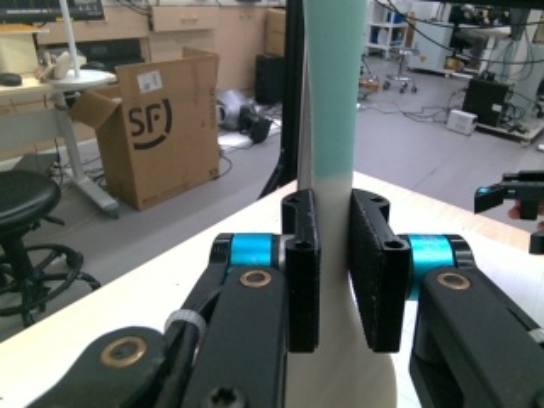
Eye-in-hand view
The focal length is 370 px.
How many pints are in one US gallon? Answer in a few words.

Eight pints

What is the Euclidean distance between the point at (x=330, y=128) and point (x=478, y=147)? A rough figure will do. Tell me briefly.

About 3015 millimetres.

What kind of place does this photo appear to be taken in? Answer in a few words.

A lab or workshop

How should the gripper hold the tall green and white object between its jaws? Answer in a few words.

Gently but firmly, keeping it upright

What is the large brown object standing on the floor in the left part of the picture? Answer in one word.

Box

